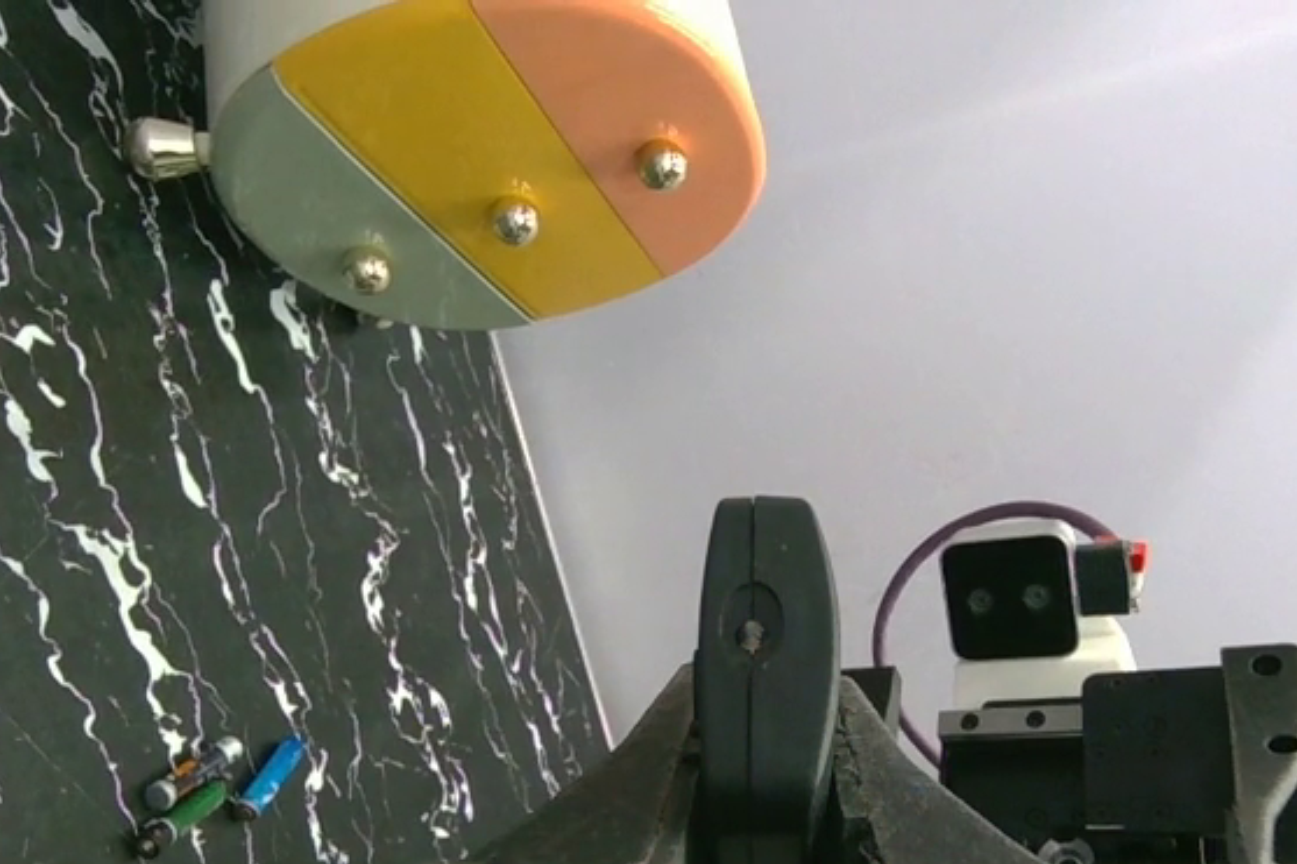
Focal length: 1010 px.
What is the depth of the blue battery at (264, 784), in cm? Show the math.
Actual span ~ 4.4 cm
Edge pixels: (235, 819), (302, 741)
Apparent span = sqrt((302 - 235)**2 + (819 - 741)**2) = 103 px
Depth = focal length * actual span / apparent span = 1010 * 4.4 / 103 = 43.1 cm
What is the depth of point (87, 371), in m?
0.374
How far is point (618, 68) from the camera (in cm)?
40.1
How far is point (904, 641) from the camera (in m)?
0.807
